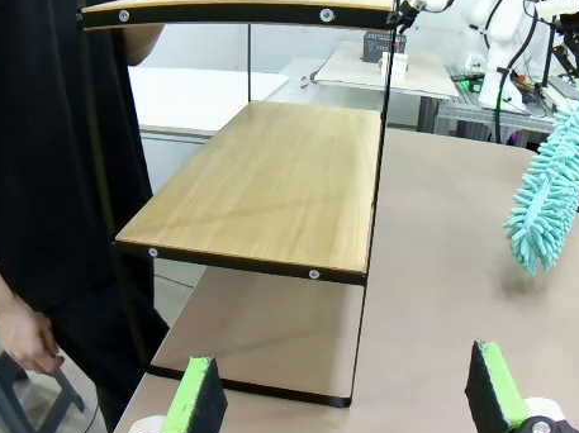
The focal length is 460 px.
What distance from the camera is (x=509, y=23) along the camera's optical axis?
1.618 m

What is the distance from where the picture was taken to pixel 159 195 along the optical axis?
412 mm

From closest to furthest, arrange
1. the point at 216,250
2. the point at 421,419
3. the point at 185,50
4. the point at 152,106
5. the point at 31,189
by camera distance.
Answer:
the point at 216,250 < the point at 421,419 < the point at 31,189 < the point at 152,106 < the point at 185,50

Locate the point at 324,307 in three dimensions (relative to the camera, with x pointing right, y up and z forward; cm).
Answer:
(4.1, -10.5, 52.6)

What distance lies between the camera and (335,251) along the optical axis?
342 mm

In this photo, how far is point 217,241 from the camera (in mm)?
351

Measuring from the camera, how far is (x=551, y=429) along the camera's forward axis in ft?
0.268

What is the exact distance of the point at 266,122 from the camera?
1.943ft

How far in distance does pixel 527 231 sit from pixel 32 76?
599mm

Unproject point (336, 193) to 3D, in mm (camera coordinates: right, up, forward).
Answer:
(43, 22, 425)

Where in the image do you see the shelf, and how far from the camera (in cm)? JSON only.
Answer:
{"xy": [260, 184], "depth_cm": 43.8}

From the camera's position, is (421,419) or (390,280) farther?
(390,280)

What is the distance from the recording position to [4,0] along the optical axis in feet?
1.252

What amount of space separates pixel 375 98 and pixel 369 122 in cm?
152.3

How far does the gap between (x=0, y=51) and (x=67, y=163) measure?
0.537 ft

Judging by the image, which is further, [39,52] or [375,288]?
[375,288]

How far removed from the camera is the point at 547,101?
1911 mm

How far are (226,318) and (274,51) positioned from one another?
309.8cm
